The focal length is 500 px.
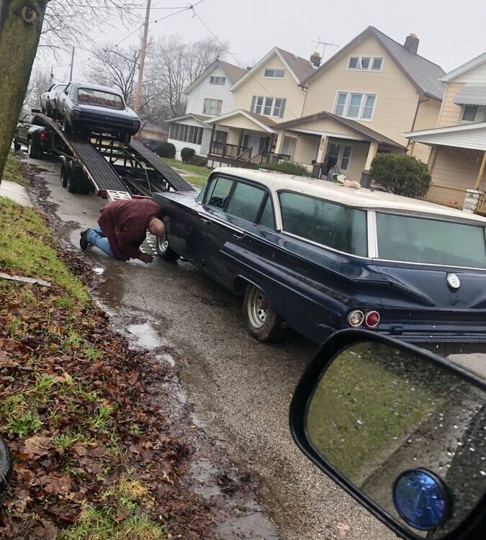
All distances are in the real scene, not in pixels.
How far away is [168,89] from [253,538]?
248 ft

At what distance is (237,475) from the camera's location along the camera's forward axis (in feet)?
11.0

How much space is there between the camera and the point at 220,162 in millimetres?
36500

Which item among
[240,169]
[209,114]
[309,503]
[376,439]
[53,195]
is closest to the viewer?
[376,439]

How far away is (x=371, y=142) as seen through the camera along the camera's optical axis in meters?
27.3

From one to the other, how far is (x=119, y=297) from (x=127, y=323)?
849 millimetres

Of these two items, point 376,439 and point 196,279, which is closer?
point 376,439

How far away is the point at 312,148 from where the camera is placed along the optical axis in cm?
3278

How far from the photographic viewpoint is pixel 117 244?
7359mm

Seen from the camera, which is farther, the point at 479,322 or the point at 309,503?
the point at 479,322

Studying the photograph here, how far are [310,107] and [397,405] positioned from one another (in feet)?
112

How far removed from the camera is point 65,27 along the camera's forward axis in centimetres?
2294

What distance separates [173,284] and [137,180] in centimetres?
665

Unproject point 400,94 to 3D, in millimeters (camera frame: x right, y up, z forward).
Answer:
(8770, 9751, 27953)

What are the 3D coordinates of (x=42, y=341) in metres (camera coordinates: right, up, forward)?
(-1.68, -0.60, 4.21)

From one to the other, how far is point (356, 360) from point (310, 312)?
268cm

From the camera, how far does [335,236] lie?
4754mm

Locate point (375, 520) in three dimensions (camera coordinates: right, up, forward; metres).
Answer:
(0.84, -1.59, 3.18)

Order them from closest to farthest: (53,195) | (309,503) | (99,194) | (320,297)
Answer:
(309,503), (320,297), (99,194), (53,195)

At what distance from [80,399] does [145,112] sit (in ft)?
242

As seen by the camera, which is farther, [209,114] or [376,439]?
[209,114]

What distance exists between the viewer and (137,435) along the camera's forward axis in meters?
3.43

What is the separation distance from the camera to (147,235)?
10.3 meters
